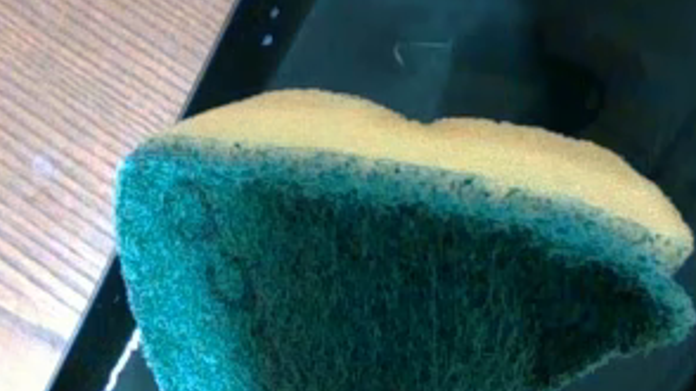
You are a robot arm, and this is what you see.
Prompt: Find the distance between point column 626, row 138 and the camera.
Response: 23.9 cm.

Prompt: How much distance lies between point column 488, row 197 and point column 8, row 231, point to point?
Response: 25.0 cm.

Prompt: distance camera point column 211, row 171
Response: 8.2 cm.

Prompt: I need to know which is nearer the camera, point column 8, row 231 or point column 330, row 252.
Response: Point column 330, row 252.

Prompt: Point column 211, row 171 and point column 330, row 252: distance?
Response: 1.6 cm.

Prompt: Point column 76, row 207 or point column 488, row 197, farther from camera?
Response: Point column 76, row 207.

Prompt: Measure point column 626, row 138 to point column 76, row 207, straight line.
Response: 18.9 cm.

